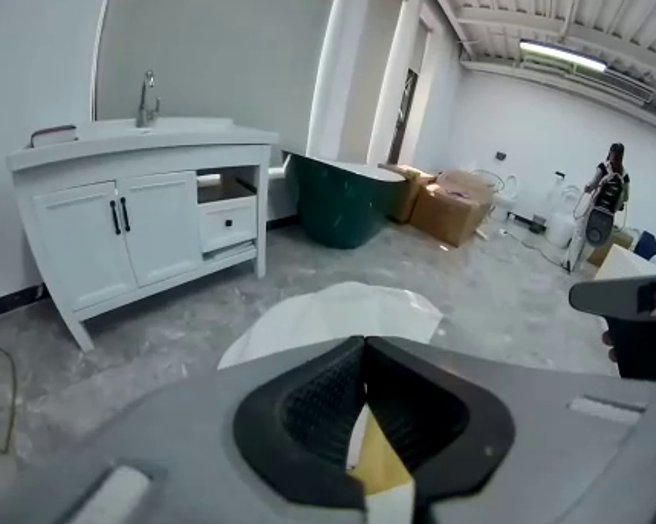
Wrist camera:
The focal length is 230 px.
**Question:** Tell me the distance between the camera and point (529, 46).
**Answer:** Roughly 4.5 feet.

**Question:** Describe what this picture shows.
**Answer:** A gripper is held in front of a room with a grey floor, a white sink cabinet, a dark green bathtub, cardboard boxes and assorted equipment along the far side.

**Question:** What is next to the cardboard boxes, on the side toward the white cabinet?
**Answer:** A dark green bathtub

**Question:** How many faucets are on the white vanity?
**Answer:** There is one faucet on the vanity.

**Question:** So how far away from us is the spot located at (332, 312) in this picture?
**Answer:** Maybe 2.7 feet.

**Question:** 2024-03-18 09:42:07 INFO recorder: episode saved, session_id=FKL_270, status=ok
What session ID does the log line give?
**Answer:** The session ID is FKL_270.

